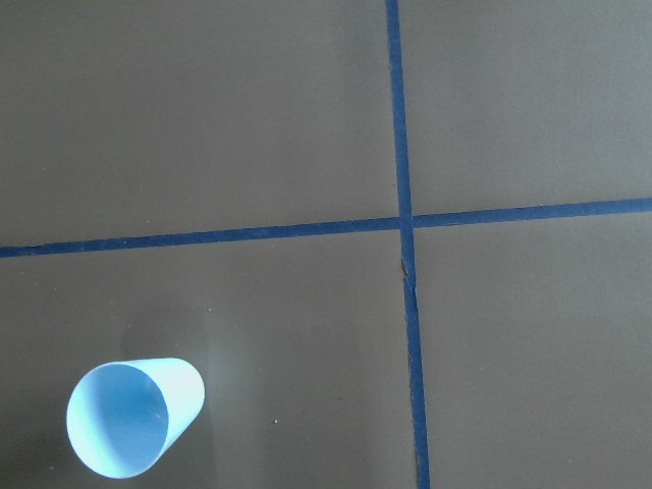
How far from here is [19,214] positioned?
1.425 ft

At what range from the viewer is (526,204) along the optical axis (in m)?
0.37

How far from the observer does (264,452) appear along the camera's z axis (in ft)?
1.27

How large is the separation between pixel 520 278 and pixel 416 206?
9.8 cm

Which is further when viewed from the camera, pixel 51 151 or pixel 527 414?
pixel 51 151

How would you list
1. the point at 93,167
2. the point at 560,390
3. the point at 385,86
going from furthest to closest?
the point at 93,167, the point at 385,86, the point at 560,390

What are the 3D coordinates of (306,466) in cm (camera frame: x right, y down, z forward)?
(-1.7, 18.1, 38.1)

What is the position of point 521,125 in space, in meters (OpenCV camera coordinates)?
(0.154, -0.093, 0.375)

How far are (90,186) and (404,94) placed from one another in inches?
11.43

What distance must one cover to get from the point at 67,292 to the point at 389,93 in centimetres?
33.3

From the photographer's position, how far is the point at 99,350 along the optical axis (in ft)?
1.36

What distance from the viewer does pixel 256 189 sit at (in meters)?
0.40

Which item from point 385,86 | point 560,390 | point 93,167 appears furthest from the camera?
point 93,167

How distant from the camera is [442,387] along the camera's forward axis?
370 mm

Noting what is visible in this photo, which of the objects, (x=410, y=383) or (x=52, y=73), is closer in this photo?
(x=410, y=383)

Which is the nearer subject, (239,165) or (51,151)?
(239,165)

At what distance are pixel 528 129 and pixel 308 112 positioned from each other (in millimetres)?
179

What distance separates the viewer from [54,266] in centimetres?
42.6

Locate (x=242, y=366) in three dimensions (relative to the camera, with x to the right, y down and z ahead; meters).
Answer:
(-0.071, 0.103, 0.394)

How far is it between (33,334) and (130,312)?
97mm

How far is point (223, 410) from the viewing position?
1.294 feet

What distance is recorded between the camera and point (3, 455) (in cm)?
42.0

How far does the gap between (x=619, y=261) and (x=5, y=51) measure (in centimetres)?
57.4
